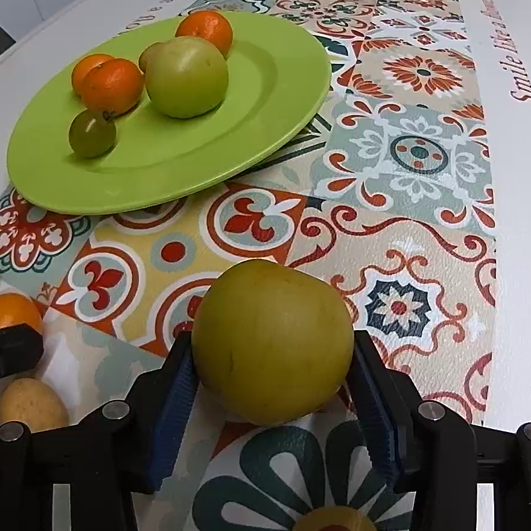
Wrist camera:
Question: Which direction, right or left, would a robot push the green plate at (162, 157) to get it to the large yellow-green pear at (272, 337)?
(1) right
(2) left
Answer: 1

Question: compared to the green plate at (162, 157), is the large yellow-green pear closer to or farther from the camera?
(1) closer
(2) farther
Answer: 1

Question: In the image, should the large yellow-green pear move up or down to reach the green plate at (162, 157)?
(1) down
(2) up
Answer: 2

Question: Estimate the width of the large yellow-green pear: is it above 6 cm?
(1) No
(2) Yes
Answer: 1

